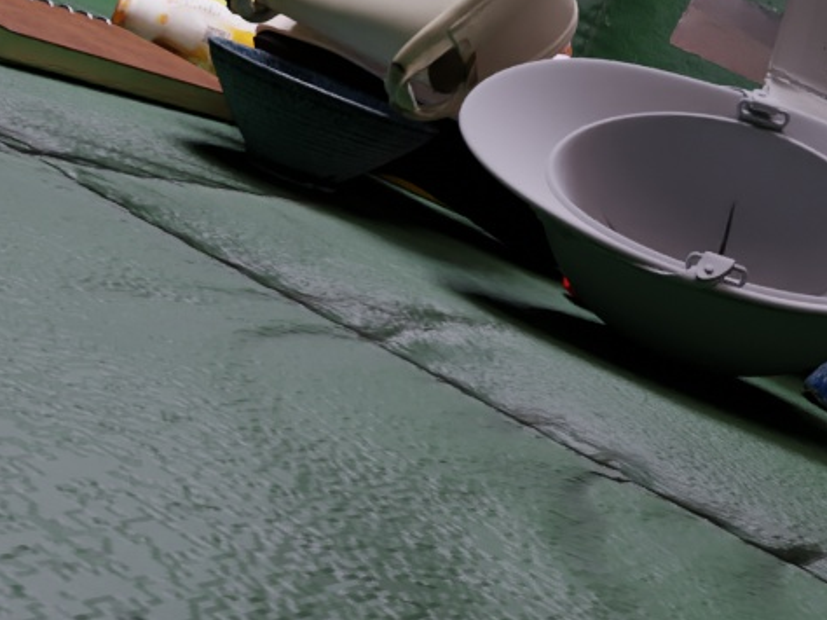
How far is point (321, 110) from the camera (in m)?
0.873
